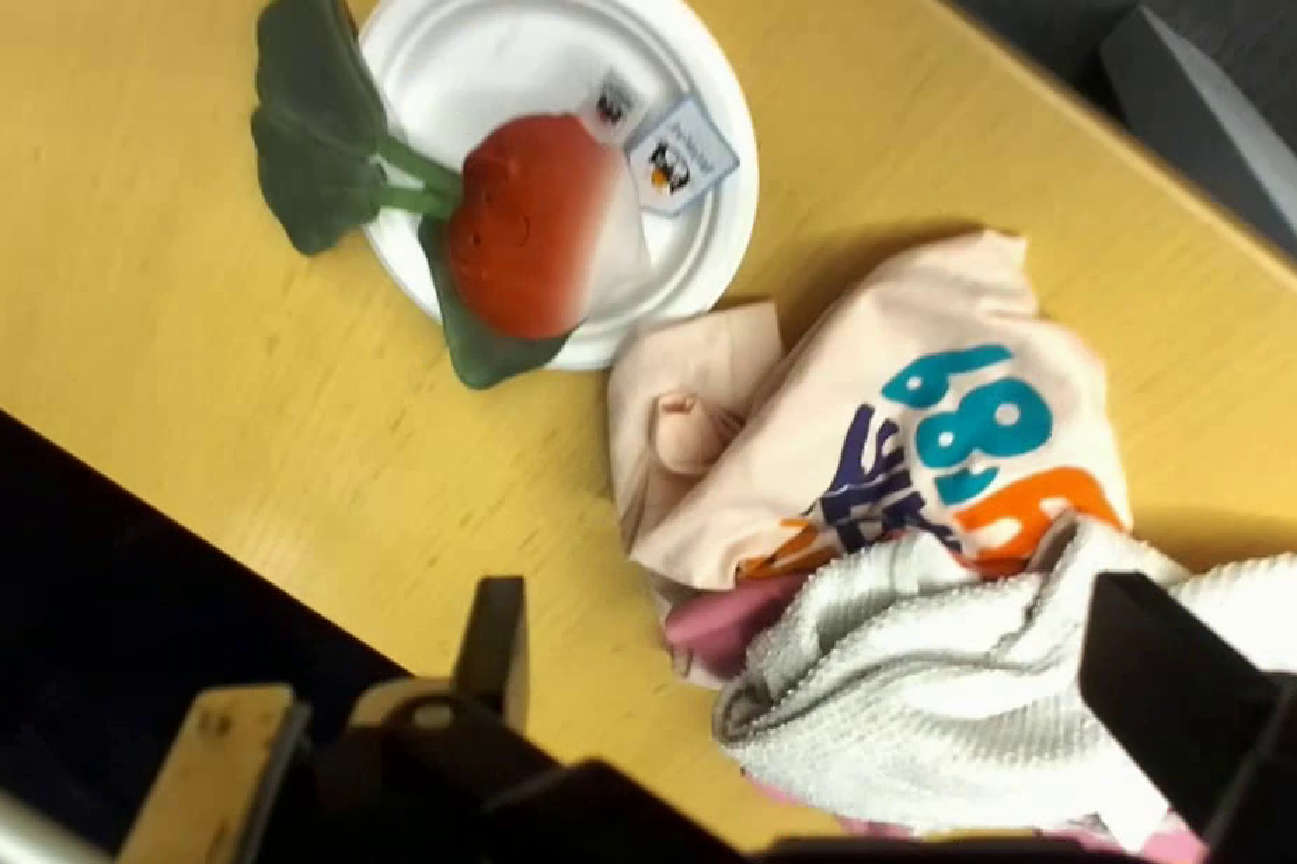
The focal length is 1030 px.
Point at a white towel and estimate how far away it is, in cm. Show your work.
Pixel: (905, 713)
Endpoints: (1074, 820), (1083, 518)
Size in the image = sqrt((1083 - 1074)^2 + (820 - 518)^2) = 302 px
Real size: about 11.8 cm
Depth = focal length * real size / size in the image = 1030 * 11.8 / 302 = 40.2 cm
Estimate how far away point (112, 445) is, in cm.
59.9
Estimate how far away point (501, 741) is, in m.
0.105
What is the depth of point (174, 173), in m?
0.483
